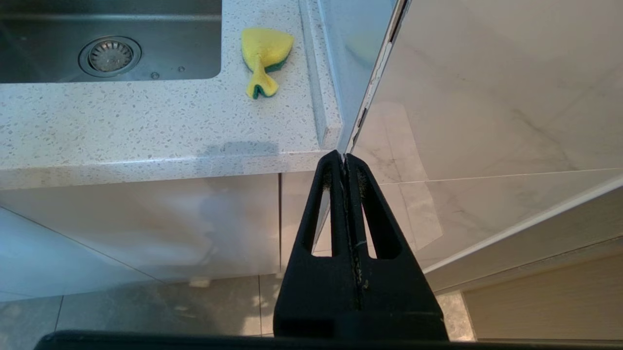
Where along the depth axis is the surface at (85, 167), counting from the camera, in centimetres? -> about 28.8 cm
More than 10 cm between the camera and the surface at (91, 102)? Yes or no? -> yes
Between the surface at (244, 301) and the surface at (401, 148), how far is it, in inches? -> about 39.1 in
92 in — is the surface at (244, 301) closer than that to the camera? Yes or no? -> yes
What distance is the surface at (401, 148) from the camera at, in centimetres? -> about 29.2 cm
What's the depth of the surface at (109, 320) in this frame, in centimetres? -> about 103.3 cm
